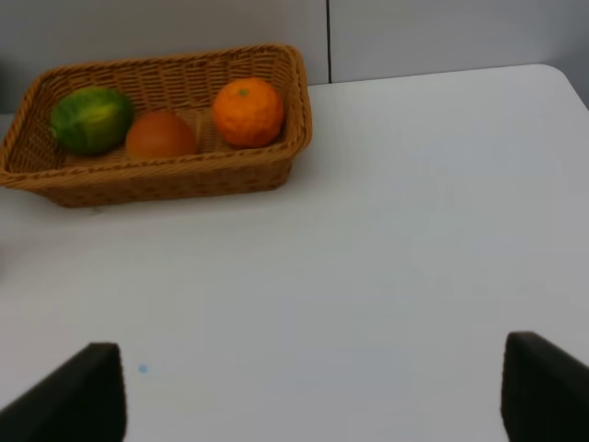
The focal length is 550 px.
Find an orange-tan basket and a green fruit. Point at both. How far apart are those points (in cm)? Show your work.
Orange-tan basket: at (166, 179), depth: about 52.9 cm
Green fruit: at (89, 118), depth: about 56.9 cm
Offset across the image: about 10.8 cm
Depth offset = 56.9 - 52.9 = 4.0 cm
Straight-line distance = sqrt(offset across the image^2 + depth offset^2) = sqrt(10.8^2 + 4.0^2) = 11.5 cm
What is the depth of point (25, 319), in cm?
48.1
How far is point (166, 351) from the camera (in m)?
0.447
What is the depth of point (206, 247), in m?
0.524
